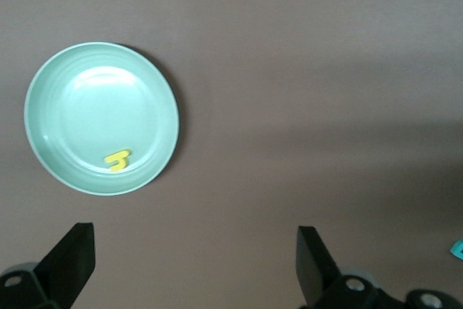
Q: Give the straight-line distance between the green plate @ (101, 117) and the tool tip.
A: 335 mm
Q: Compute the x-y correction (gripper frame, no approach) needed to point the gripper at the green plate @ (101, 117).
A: left: 146 mm, up: 29 mm
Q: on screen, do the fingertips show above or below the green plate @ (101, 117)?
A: below
